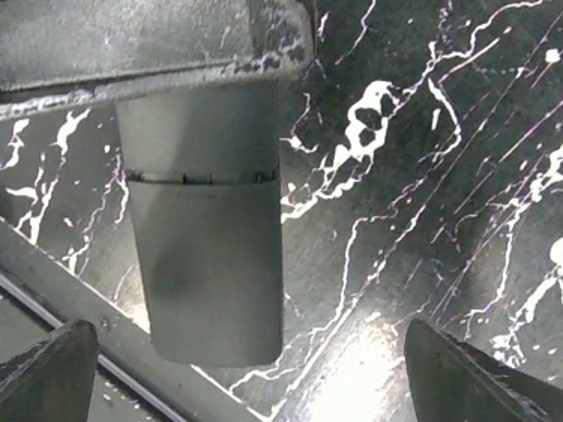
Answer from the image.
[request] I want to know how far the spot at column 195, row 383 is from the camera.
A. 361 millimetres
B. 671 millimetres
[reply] A. 361 millimetres
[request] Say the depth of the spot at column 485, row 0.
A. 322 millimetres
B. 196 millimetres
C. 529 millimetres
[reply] A. 322 millimetres
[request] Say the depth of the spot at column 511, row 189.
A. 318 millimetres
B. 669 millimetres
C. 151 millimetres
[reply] A. 318 millimetres
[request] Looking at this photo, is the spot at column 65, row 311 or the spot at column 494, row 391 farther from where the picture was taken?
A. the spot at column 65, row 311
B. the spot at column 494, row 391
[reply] A. the spot at column 65, row 311
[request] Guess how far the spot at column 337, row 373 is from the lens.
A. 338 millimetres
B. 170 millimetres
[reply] A. 338 millimetres
